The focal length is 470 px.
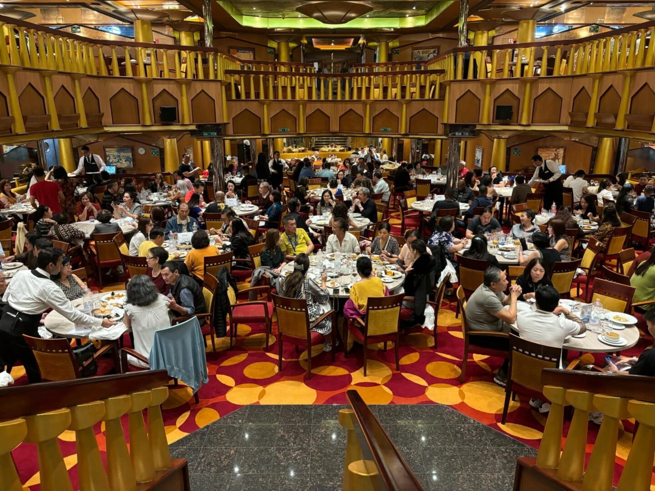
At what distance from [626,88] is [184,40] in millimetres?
15623

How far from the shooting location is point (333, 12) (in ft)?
44.0

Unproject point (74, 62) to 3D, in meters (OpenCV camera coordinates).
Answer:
(-5.12, -3.72, 9.61)

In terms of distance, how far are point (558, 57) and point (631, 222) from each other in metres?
5.09

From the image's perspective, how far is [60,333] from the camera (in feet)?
14.2

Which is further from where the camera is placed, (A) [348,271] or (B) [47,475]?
(A) [348,271]

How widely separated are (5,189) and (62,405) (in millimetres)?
9650

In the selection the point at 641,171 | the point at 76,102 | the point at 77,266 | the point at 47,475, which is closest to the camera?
the point at 47,475

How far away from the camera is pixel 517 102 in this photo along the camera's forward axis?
1161 cm

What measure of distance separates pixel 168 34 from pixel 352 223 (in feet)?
50.4

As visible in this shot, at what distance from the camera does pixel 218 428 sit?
4.14m

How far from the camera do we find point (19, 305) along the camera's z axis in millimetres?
4242

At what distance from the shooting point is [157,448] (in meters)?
2.41

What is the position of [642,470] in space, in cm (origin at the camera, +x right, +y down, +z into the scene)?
(125, 90, 189)

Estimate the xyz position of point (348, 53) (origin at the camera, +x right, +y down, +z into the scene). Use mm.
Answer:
(1064, -9644, 23859)

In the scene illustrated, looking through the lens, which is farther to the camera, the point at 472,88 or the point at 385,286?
the point at 472,88

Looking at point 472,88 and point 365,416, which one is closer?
point 365,416

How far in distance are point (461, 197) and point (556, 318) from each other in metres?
6.45

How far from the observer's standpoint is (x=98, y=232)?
7301mm

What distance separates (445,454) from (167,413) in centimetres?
257

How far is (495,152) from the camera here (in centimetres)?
1667

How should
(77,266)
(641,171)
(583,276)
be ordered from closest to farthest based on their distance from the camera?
(583,276), (77,266), (641,171)

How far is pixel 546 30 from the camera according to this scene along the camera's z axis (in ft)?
61.2
